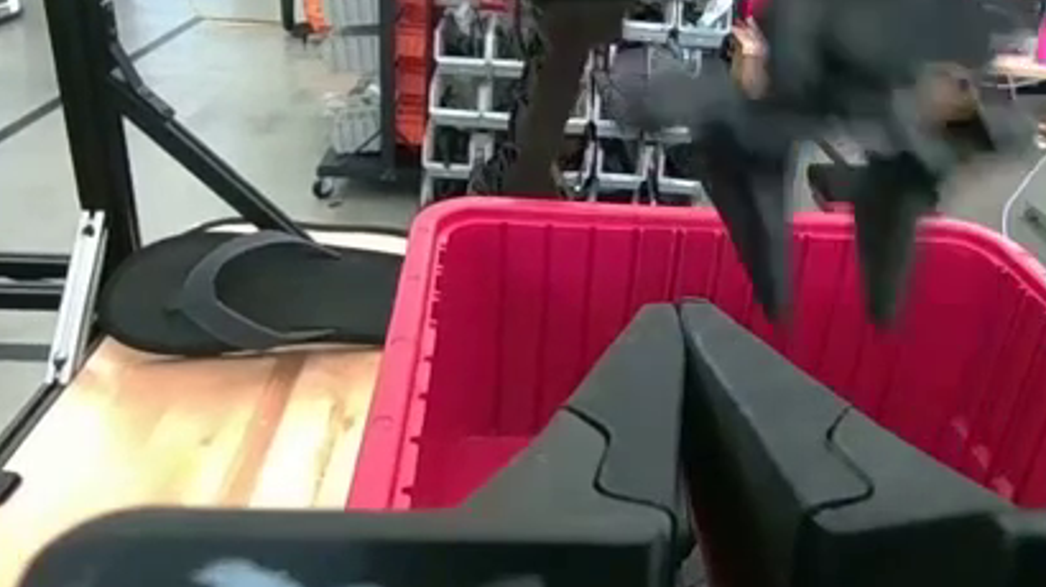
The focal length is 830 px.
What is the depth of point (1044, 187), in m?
3.366
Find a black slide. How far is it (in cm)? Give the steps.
Location: (218, 292)
Edges: (251, 233), (251, 350)
Span in pixels = 350 - 233 = 117 px
True span ≈ 10.2 cm
Distance from the camera = focal length × true span / span in pixels = 830 × 10.2 / 117 = 72.4 cm
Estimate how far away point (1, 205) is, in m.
2.506
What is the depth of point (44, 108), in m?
3.249
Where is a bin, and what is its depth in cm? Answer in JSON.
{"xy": [1001, 378], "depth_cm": 57.6}
